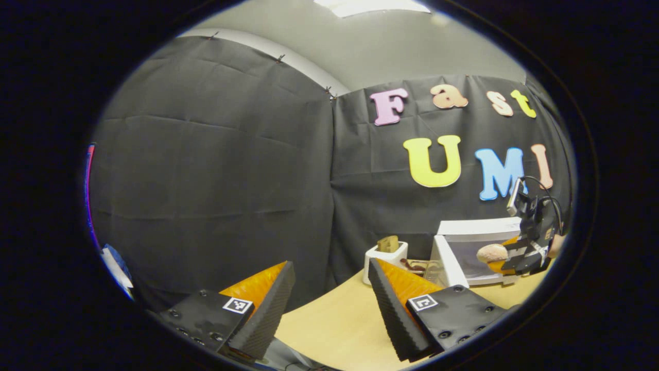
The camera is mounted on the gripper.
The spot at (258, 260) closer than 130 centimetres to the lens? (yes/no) Yes.
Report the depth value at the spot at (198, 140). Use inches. Approximately 18.4 inches.
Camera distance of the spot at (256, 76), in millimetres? Approximately 652 millimetres.
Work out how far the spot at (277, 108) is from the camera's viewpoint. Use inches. Approximately 30.8 inches.
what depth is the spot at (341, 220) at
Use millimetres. Approximately 1054 millimetres.
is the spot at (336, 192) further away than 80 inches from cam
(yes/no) No.
